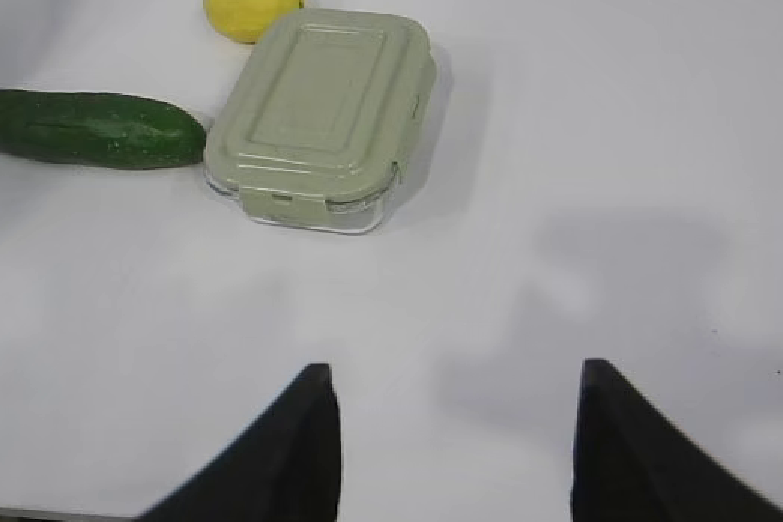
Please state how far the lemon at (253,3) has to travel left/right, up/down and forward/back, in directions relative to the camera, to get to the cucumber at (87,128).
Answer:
0.079 m left / 0.094 m down / 0.062 m back.
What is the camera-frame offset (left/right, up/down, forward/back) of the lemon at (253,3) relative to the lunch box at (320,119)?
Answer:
0.062 m left / 0.094 m up / 0.094 m forward.
